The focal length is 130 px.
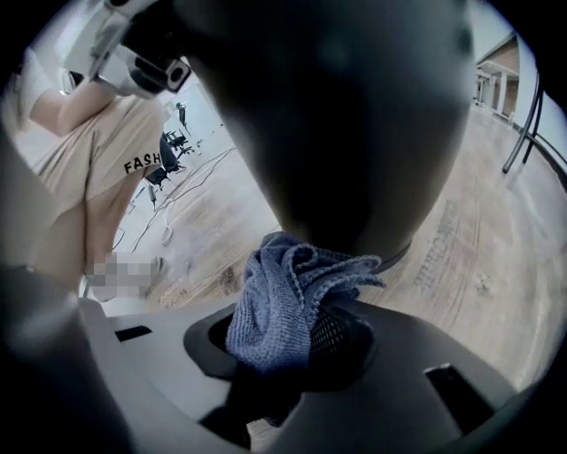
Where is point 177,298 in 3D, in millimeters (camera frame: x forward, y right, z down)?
(223, -225, 159)

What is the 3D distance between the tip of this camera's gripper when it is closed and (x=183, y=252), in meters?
0.330

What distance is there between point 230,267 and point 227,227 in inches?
4.36

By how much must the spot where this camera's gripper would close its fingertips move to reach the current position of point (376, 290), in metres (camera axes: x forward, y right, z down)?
(0.029, 0.122, 0.028)

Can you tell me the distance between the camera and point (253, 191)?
1.186 feet

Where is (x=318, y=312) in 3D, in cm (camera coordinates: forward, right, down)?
(6.9, 2.1, 5.1)

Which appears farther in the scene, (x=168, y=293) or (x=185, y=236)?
(x=185, y=236)

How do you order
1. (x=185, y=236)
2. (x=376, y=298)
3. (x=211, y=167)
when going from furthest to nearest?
1. (x=211, y=167)
2. (x=185, y=236)
3. (x=376, y=298)

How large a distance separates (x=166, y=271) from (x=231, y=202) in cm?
27.3

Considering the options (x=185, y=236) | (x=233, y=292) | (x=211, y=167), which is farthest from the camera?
(x=211, y=167)

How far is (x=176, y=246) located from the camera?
340 mm

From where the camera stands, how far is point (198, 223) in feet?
1.220

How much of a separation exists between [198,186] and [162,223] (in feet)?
0.813

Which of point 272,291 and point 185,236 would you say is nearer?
point 272,291

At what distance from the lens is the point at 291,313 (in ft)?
0.198

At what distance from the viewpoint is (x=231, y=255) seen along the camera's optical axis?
246mm

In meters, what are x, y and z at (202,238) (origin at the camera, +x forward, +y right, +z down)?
(0.313, -0.205, 0.038)

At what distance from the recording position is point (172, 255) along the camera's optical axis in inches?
12.67

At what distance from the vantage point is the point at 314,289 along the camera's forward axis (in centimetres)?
7.3

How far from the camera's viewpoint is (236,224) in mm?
299

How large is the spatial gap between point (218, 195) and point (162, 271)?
0.979ft

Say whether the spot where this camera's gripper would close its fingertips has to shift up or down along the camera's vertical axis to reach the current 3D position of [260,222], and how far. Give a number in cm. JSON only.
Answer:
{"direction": "up", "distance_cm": 5.8}

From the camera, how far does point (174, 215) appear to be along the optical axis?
1.618 feet

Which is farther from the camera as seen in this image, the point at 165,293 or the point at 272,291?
the point at 165,293

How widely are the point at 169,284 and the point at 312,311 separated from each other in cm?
36.5

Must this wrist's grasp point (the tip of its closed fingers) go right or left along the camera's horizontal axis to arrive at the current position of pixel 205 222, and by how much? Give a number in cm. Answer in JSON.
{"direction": "left", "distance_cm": 21.9}

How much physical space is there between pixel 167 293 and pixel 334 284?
1.216ft
